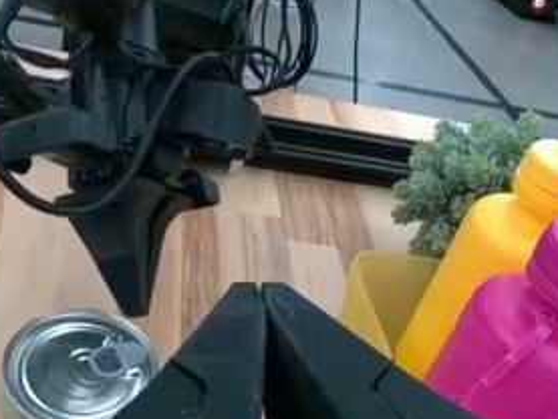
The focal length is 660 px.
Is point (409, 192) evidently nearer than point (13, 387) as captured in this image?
No

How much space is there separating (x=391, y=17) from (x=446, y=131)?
148.66 inches

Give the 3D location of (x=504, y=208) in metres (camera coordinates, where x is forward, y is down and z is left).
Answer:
(0.384, -0.001, -0.124)

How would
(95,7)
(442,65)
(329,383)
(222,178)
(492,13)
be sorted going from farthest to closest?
(492,13) > (442,65) > (222,178) > (95,7) > (329,383)

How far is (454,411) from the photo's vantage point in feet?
0.219

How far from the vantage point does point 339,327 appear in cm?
8.7

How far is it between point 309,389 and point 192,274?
41.5cm

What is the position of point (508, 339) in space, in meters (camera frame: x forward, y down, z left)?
(0.309, 0.058, -0.101)

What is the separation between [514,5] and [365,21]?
137.9cm

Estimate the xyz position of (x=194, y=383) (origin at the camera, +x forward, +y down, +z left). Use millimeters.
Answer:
(69, 18, 9)

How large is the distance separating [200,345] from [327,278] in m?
0.447

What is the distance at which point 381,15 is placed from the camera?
4.026 m

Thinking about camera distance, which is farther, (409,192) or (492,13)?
(492,13)

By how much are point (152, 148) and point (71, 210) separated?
5.9 cm

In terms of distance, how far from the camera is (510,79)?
3.622 meters

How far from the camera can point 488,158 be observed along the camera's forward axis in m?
0.460

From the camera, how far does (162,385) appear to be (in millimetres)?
68

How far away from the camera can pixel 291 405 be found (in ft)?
0.272

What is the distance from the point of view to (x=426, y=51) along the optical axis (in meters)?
3.715

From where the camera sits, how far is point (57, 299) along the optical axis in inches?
16.85

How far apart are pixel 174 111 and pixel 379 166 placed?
337 millimetres

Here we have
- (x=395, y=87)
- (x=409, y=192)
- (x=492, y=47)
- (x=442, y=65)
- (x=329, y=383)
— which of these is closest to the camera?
(x=329, y=383)

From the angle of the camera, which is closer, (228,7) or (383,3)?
(228,7)
